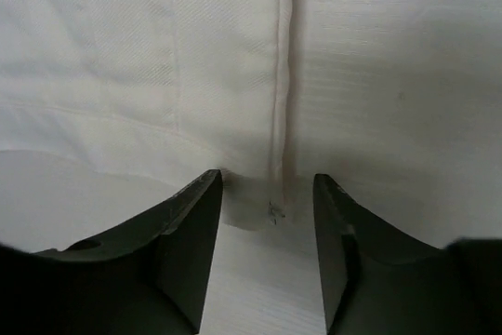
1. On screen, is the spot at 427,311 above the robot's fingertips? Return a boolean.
False
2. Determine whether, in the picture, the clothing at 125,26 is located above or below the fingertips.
Above
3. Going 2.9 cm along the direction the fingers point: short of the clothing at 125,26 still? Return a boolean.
True
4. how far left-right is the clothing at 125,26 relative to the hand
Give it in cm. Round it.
Left 6 cm
